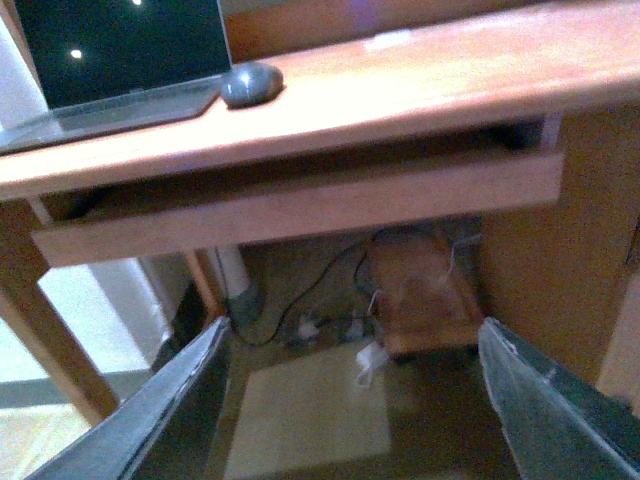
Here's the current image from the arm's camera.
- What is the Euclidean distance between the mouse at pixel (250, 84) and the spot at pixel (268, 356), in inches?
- Straight line: 32.5 inches.
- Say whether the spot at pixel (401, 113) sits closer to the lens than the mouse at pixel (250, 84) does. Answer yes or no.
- Yes
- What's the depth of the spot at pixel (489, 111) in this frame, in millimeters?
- About 319 millimeters.
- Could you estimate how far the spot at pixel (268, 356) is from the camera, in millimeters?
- Estimated at 1091 millimeters.
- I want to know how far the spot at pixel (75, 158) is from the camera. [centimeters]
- 38.8 centimeters from the camera.
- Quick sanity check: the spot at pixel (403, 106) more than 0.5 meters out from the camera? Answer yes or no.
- No
